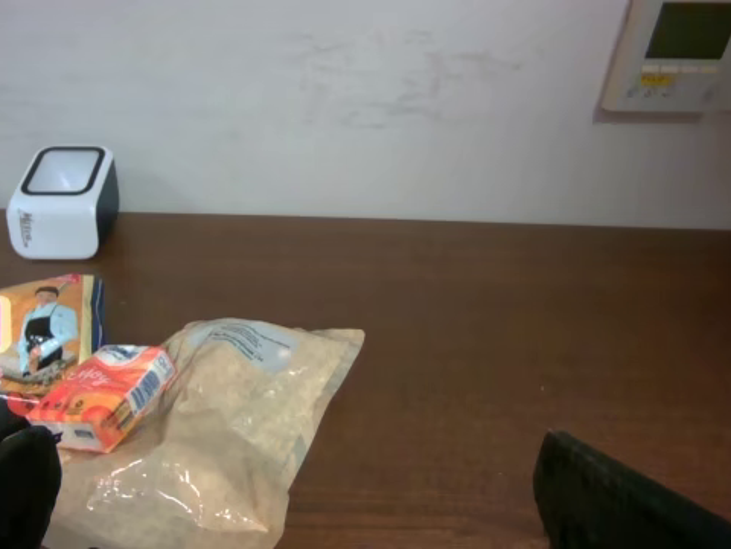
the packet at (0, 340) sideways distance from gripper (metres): 0.206 to the left
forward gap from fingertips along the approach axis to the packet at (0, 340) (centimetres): 21.7
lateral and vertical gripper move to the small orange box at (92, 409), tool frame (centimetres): 11.4 to the left; 11.2 down
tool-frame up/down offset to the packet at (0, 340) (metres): 0.113 down
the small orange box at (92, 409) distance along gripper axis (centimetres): 14.5
